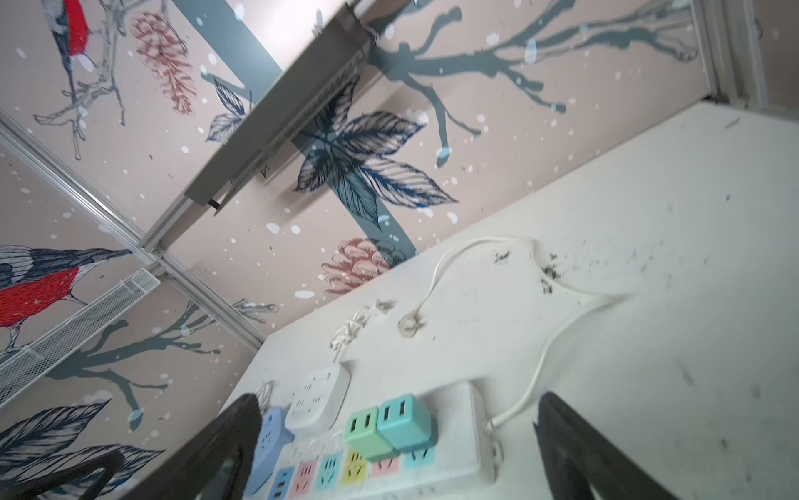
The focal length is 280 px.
With axes x right, y up, z backward, give the vector in centimeters that goes from the camera to the white power strip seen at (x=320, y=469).
(-9.2, -24.7, -33.0)
Write the position of the teal plug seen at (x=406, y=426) relative to the camera as x, y, z, in centimeters, using the axes x right, y up, z backward.
(0.7, -14.9, -24.8)
